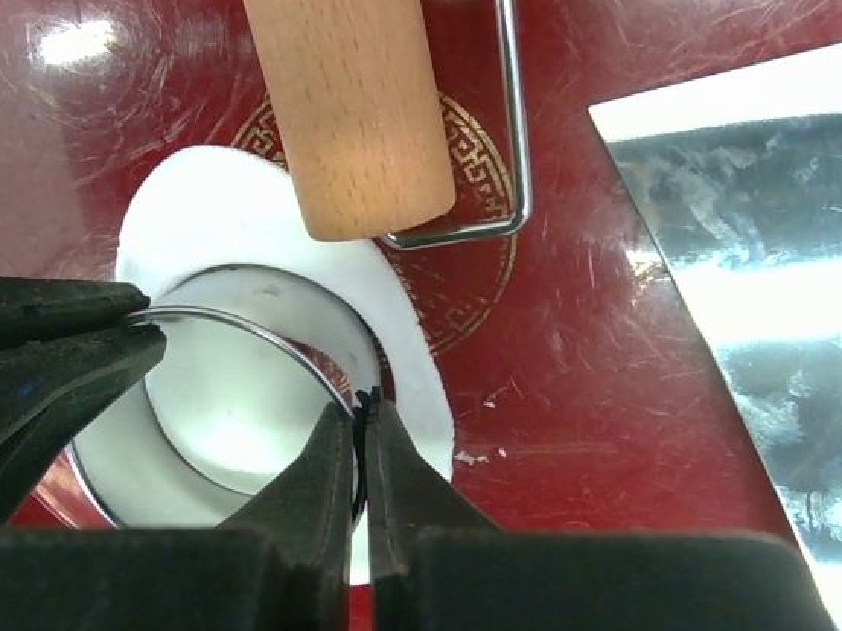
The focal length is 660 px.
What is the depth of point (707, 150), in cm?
12.8
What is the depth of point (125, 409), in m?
0.168
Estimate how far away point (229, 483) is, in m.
0.177
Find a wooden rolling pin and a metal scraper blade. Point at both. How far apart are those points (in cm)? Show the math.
Wooden rolling pin: pixel (332, 6), depth ~ 10.6 cm
Metal scraper blade: pixel (816, 166), depth ~ 12.4 cm
Difference across the image ~ 9.3 cm
Depth difference = 12.4 - 10.6 = 1.8 cm
Distance = sqrt(difference across the image**2 + depth difference**2) = sqrt(9.3**2 + 1.8**2) = 9.5 cm
